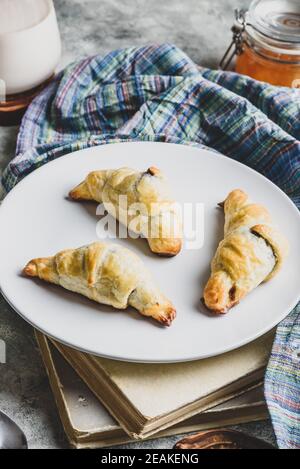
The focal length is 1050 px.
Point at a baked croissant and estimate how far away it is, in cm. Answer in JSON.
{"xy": [105, 278], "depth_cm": 84.4}
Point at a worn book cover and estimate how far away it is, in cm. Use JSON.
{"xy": [167, 384], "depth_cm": 83.2}
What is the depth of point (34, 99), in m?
1.127
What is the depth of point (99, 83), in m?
1.156
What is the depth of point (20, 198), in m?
0.948
